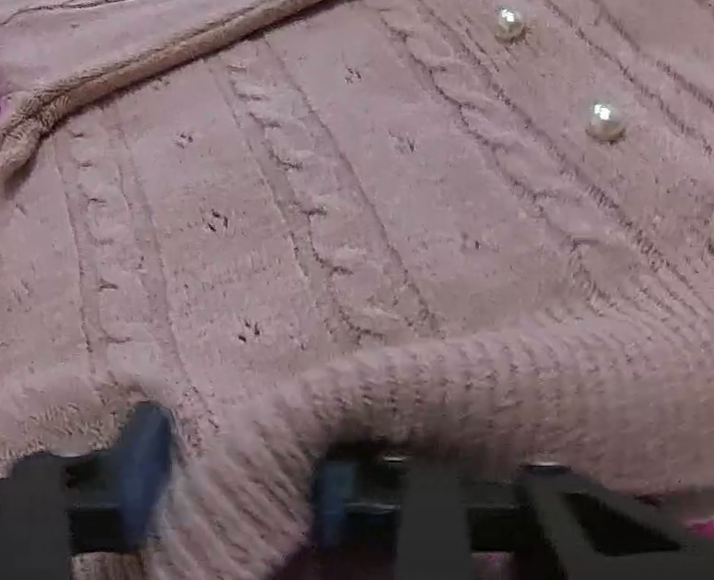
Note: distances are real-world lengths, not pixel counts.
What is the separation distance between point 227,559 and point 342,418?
32 millimetres

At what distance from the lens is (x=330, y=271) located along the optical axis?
0.658ft

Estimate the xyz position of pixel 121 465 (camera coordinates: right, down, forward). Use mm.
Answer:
(-36, 28, 101)

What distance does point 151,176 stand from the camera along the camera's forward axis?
241mm

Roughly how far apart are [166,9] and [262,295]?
0.612 feet

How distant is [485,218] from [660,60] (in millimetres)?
108

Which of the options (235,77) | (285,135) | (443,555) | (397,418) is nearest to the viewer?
(443,555)

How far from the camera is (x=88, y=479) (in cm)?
9.6

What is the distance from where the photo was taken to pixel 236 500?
114mm

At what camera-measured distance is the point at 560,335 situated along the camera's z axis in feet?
0.454

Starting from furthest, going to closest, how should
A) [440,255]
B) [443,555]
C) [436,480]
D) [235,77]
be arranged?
[235,77] → [440,255] → [436,480] → [443,555]

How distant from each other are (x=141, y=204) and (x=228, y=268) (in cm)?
5.1

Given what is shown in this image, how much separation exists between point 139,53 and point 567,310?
21.5 centimetres

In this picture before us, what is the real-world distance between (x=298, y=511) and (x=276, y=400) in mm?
20

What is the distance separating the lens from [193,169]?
0.788 ft

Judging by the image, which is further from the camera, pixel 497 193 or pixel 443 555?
pixel 497 193

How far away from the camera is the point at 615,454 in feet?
0.420

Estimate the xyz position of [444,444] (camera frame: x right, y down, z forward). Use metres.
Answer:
(0.017, 0.028, 0.125)

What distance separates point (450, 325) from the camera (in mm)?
182

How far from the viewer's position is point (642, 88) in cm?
22.9

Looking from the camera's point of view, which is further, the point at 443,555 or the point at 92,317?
the point at 92,317

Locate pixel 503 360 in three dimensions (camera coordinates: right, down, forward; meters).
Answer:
(0.028, 0.013, 0.129)

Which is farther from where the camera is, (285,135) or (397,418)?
(285,135)
